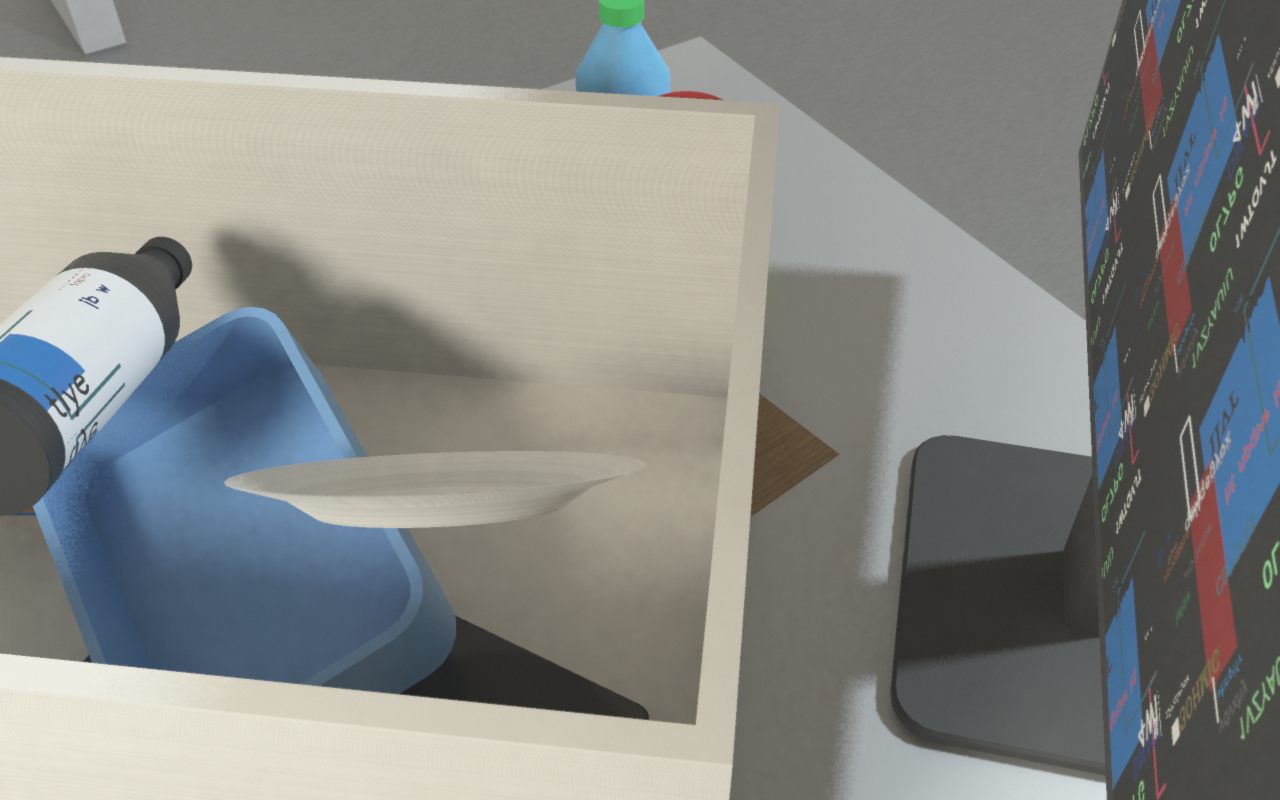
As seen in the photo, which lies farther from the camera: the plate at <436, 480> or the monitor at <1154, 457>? plate
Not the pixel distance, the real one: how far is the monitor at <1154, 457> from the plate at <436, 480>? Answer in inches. 13.1
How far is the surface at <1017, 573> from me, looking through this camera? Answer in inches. 28.3
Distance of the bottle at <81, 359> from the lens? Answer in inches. 23.1
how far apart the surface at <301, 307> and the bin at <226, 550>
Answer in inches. 7.6
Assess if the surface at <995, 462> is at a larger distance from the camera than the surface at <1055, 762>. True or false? True.
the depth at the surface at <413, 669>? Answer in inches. 24.8
